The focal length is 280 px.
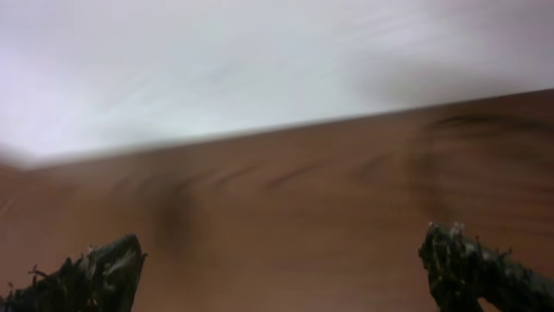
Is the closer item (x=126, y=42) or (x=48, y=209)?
(x=126, y=42)

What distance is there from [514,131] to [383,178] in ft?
0.490

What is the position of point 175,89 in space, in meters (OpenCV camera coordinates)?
(-0.153, -0.100, 0.432)

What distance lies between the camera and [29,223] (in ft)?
2.478

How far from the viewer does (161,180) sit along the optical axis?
563 mm

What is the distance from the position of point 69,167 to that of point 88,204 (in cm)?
19.9

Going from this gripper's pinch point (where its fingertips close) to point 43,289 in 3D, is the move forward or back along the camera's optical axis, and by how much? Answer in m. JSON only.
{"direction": "back", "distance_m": 0.034}

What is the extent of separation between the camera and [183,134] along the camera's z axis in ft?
1.911

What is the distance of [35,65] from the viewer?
434mm

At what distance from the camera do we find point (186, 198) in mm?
509

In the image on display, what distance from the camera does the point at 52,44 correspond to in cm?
38.0

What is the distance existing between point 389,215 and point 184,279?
32.2 centimetres

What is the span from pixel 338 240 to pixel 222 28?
0.285m

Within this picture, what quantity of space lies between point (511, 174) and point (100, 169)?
79.1 cm

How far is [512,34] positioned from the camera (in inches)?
10.15

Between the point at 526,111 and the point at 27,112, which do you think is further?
the point at 27,112

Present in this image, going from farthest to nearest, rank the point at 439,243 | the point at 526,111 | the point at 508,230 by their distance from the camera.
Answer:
the point at 526,111 → the point at 508,230 → the point at 439,243

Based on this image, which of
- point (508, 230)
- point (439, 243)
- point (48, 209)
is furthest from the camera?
point (48, 209)

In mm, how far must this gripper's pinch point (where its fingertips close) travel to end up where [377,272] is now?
270

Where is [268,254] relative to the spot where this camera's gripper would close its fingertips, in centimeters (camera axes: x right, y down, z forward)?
(-0.8, 10.3, 29.4)

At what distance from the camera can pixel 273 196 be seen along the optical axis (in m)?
0.425

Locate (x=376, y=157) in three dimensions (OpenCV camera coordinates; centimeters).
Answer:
(13.5, 0.4, 37.4)

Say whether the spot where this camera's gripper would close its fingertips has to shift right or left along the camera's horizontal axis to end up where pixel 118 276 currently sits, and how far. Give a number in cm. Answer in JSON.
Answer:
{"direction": "left", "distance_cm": 4.6}

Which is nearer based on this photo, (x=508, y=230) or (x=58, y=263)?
(x=508, y=230)

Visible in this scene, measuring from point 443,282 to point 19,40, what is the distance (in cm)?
53.8

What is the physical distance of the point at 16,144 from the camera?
0.841m

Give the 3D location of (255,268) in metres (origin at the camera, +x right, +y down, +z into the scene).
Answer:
(-0.026, 0.158, 0.390)
